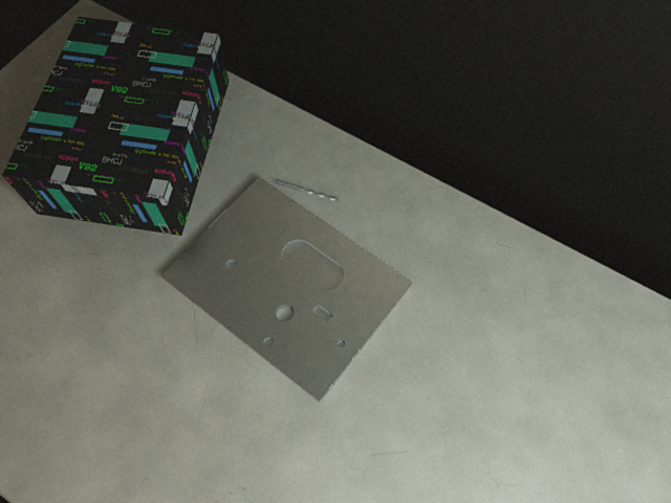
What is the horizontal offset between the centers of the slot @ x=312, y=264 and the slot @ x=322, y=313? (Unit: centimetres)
5.6cm
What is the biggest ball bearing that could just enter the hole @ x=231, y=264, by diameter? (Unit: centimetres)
1.2cm
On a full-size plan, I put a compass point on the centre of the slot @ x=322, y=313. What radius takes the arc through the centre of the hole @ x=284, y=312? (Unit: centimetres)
3.9cm
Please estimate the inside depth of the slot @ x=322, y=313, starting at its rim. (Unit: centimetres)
0.4cm
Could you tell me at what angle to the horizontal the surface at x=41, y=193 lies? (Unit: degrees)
90 deg
